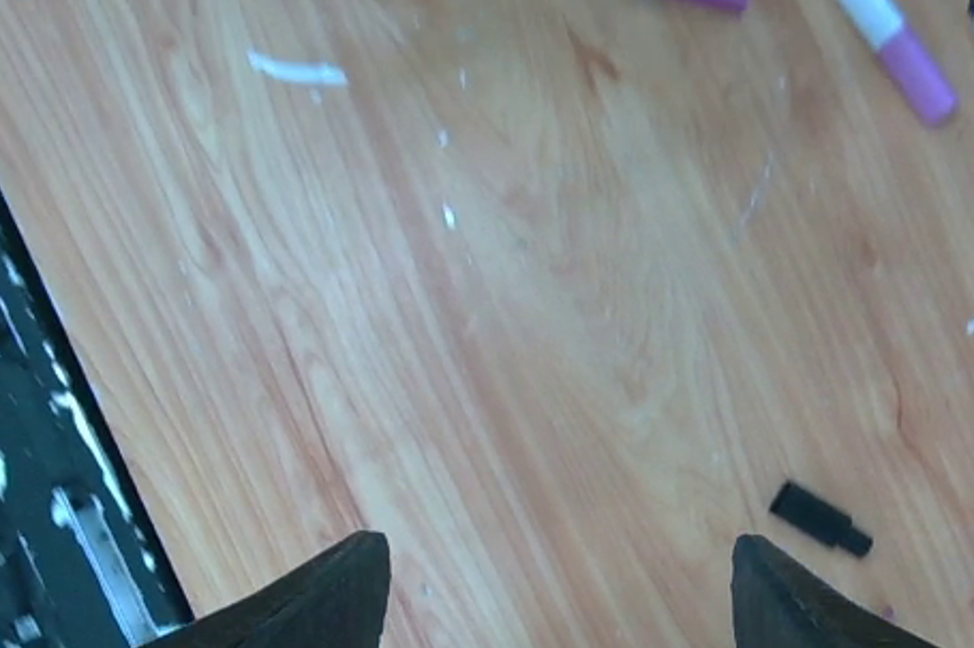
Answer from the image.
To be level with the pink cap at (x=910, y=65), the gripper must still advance 7.3 inches.
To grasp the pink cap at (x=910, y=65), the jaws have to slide right.
